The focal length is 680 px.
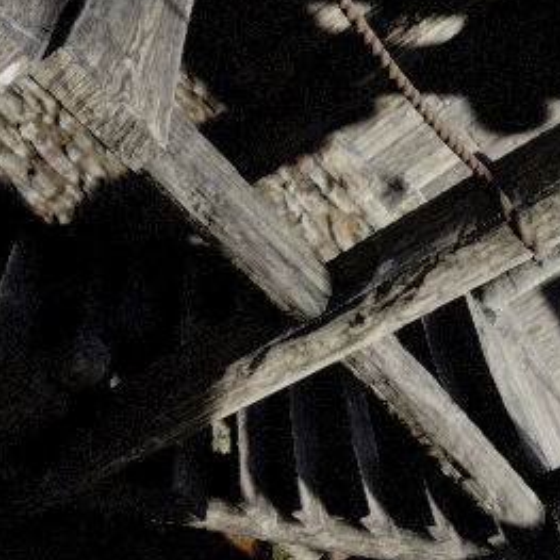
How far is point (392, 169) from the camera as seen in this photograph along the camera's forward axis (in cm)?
542

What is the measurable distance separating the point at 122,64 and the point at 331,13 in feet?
8.88

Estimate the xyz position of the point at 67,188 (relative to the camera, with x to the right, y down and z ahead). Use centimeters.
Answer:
(-169, -73, 513)

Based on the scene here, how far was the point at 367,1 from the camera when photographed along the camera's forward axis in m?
4.51

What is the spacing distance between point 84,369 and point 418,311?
163 centimetres

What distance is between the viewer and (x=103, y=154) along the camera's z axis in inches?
196

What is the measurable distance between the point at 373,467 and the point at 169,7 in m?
3.12

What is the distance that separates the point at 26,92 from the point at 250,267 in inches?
105

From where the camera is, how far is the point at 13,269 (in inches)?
190

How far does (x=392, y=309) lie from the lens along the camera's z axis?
318 cm

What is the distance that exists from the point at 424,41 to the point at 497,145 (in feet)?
3.86

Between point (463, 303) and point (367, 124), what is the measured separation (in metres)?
1.76

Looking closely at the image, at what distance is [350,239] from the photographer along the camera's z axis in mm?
5778

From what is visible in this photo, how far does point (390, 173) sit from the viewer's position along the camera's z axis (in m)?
5.44

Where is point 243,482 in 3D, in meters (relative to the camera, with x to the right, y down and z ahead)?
(-0.24, 1.12, 3.99)

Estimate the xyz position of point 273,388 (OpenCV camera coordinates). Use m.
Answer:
(-0.06, 0.52, 3.47)

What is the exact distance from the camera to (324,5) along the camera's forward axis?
4.49m

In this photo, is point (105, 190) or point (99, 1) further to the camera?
point (105, 190)

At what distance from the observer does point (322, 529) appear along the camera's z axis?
4.13 metres
